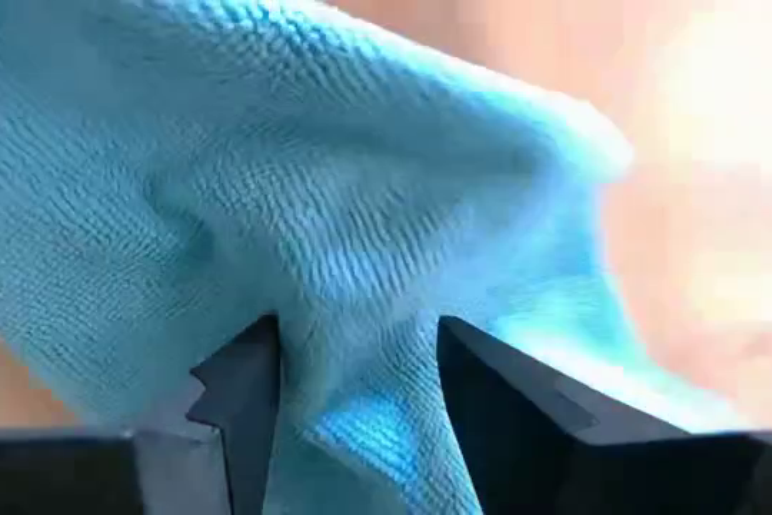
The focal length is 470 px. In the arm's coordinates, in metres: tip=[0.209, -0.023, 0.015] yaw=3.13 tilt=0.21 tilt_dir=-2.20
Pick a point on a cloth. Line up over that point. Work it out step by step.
Cloth: at (169, 169)
Where the gripper would land: (370, 338)
Offset right in the picture: about -0.045 m
Offset up in the picture: about 0.038 m
Picture right, in the arm's axes = (cos(yaw), sin(yaw)) = (cos(3.13), sin(3.13)) = (-1.000, 0.012)
Picture up, in the arm's axes = (-sin(yaw), cos(yaw)) = (-0.012, -1.000)
Move = offset right * picture right + offset up * picture up = -0.045 * (-1.000, 0.012) + 0.038 * (-0.012, -1.000) = (0.045, -0.039) m
Target = tip + move = (0.209, -0.023) + (0.045, -0.039) = (0.254, -0.062) m
Distance to move = sqrt(0.045^2 + (-0.039)^2) = 0.060 m
Lined up before the move (within 0.02 m)? 0.060 >= 0.02, so no
